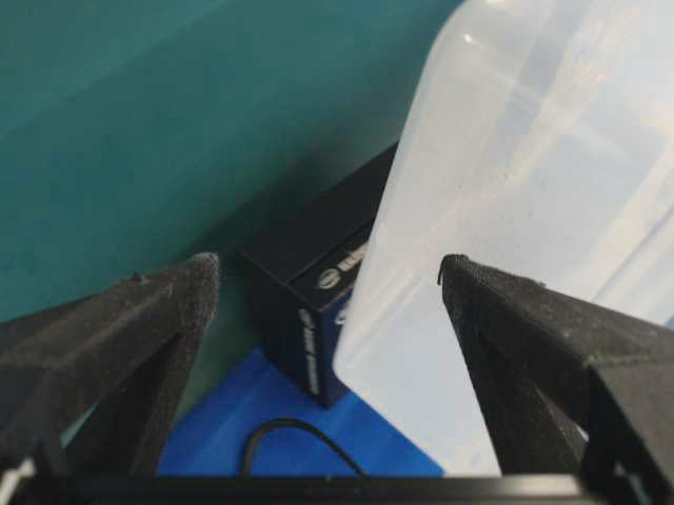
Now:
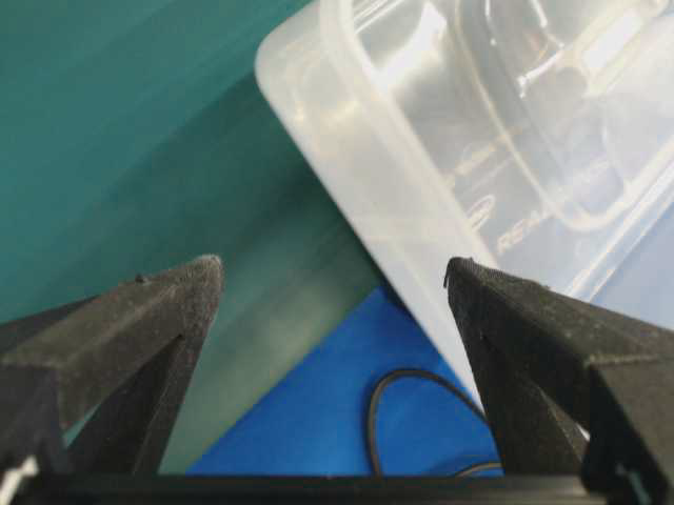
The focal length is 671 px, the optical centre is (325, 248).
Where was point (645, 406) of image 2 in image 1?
on the gripper
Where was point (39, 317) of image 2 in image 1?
on the gripper
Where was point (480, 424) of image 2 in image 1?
[348, 462]
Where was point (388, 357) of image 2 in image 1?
[267, 408]
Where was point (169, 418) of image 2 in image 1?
on the gripper
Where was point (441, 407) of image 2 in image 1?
[314, 450]
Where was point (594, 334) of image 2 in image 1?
on the gripper
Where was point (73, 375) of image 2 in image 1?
on the gripper
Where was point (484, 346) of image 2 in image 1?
on the gripper
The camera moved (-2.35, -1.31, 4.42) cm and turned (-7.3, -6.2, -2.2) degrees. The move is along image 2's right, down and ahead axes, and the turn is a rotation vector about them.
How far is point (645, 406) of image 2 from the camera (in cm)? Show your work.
Same point in image 1: it moves with the camera, so can't triangulate
Depth by eye ≈ 8.8 cm
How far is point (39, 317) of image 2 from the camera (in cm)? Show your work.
Same point in image 1: it moves with the camera, so can't triangulate
Depth by eye ≈ 11.3 cm
